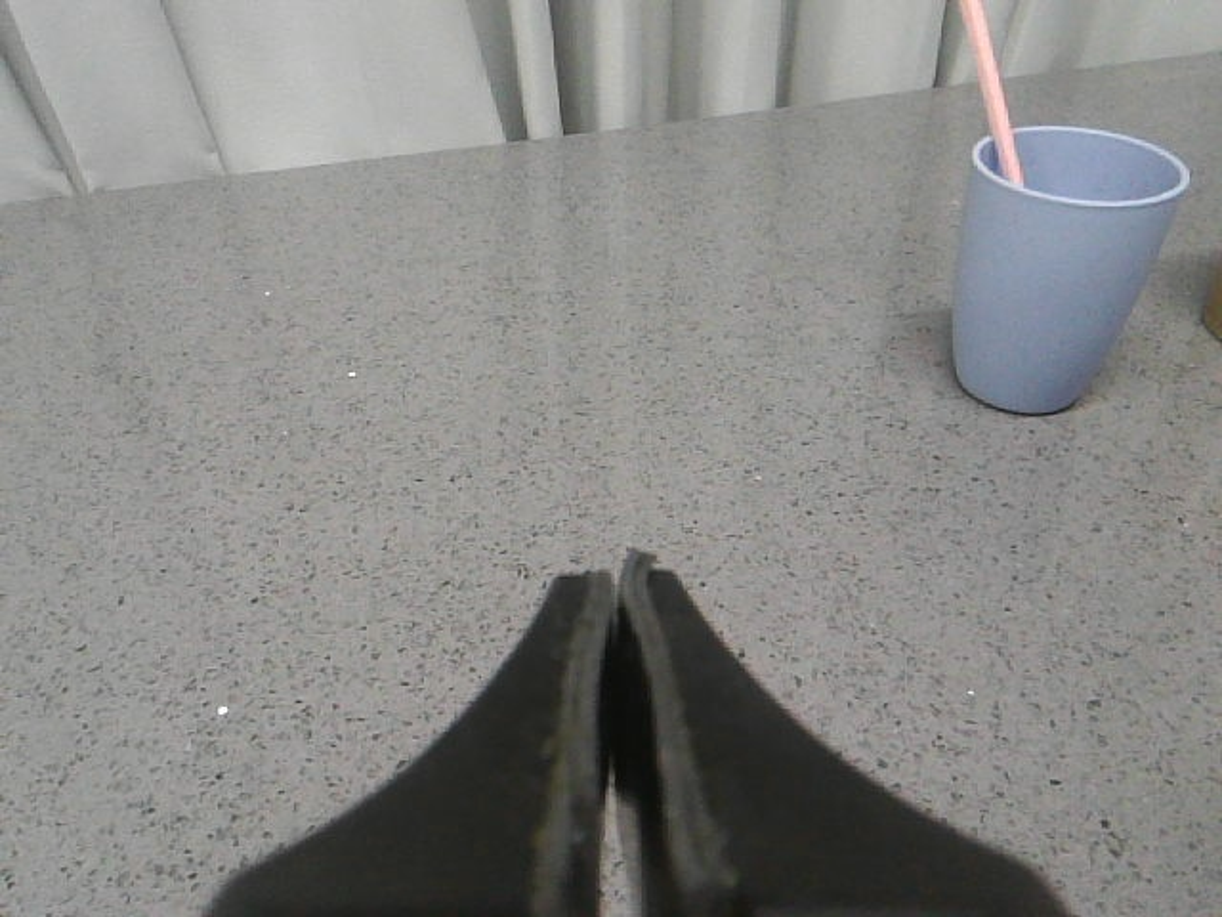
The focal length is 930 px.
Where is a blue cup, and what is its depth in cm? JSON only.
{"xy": [1058, 249], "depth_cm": 35.1}
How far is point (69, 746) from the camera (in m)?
0.292
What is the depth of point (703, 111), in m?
0.738
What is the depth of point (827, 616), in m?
0.324
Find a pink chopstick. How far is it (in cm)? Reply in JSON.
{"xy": [999, 109], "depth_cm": 37.9}
